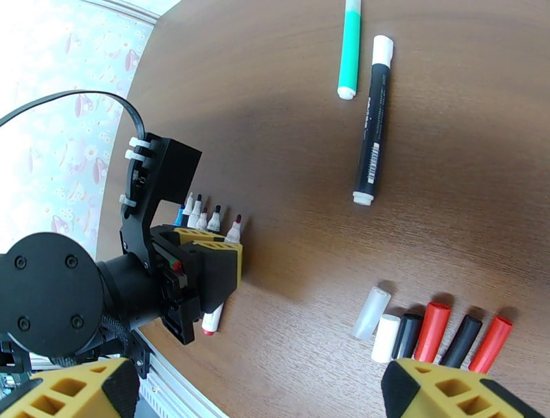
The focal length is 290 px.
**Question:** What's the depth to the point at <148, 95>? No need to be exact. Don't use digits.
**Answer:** Fifty centimetres

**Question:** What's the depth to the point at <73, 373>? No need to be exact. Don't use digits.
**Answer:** Seven centimetres

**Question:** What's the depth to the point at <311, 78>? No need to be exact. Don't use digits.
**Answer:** Twenty-four centimetres

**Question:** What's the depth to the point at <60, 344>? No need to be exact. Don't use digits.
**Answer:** Twelve centimetres

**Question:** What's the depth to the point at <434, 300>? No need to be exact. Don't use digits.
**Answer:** Seventeen centimetres

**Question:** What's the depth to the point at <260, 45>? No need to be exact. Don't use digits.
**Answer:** Twenty-nine centimetres

